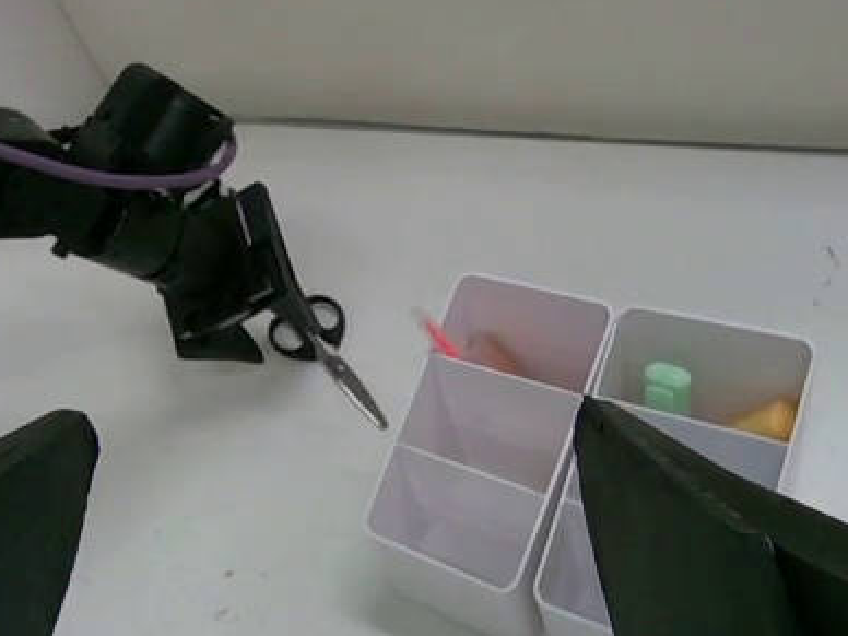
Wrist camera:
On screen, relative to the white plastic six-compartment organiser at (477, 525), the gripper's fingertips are higher.
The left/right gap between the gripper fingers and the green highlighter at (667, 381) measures 16 centimetres right.
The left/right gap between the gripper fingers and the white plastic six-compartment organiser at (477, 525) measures 7 centimetres right.
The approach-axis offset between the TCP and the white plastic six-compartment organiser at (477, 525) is 14 centimetres.
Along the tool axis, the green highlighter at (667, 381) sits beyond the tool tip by 17 centimetres.
